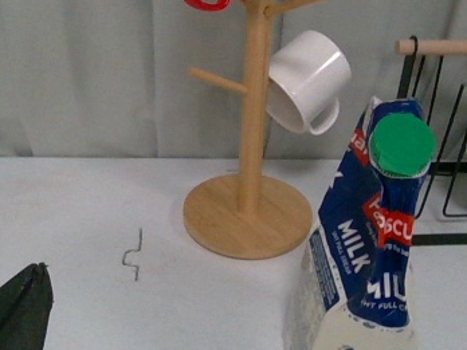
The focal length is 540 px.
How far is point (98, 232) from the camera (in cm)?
51.2
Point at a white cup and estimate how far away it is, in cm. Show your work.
Position in the image: (310, 69)
Edges: (290, 131), (321, 34)
Apparent span = sqrt((321 - 290)**2 + (131 - 34)**2) = 102 px
True span ~ 9.1 cm
Depth = focal length * true span / apparent span = 540 * 9.1 / 102 = 48.2 cm
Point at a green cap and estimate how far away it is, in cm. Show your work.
Position in the image: (403, 141)
Edges: (369, 144), (435, 144)
Apparent span = 435 - 369 = 66 px
True span ~ 3.1 cm
Depth = focal length * true span / apparent span = 540 * 3.1 / 66 = 25.4 cm
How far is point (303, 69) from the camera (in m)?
0.46
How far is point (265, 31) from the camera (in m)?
0.42
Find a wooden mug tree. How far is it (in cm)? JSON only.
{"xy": [244, 215], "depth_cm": 51.5}
